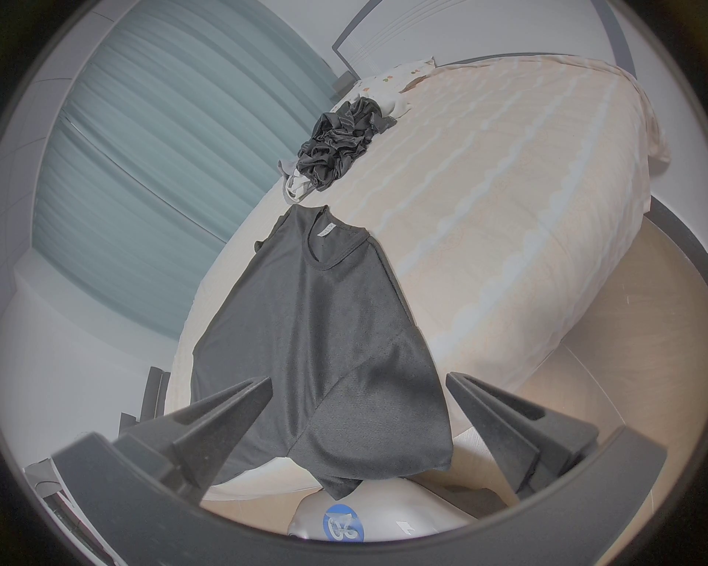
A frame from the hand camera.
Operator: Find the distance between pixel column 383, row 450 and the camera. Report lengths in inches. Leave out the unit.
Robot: 4.5
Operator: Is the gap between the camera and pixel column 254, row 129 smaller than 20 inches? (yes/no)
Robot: no
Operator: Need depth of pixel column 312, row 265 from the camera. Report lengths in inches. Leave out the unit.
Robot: 11.1
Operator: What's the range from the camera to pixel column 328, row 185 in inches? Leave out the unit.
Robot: 16.6
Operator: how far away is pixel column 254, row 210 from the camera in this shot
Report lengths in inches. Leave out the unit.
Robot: 44.3
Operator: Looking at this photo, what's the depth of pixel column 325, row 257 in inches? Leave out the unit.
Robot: 10.8
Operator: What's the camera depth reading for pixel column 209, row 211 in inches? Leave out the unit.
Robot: 52.1
